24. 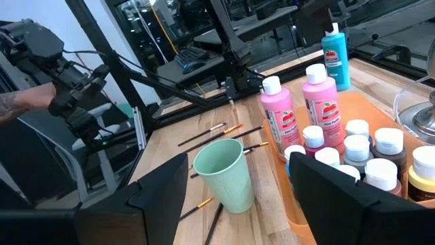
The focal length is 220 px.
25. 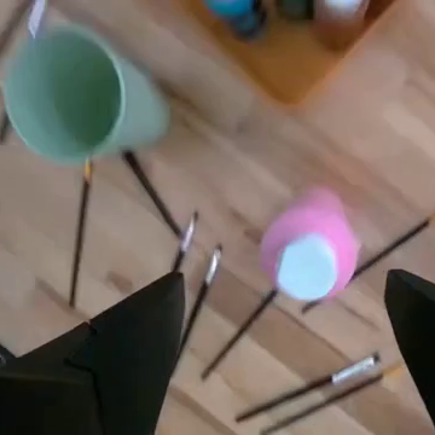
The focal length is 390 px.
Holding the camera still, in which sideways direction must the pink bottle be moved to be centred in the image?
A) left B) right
A) left
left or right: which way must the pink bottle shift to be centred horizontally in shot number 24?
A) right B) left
B) left
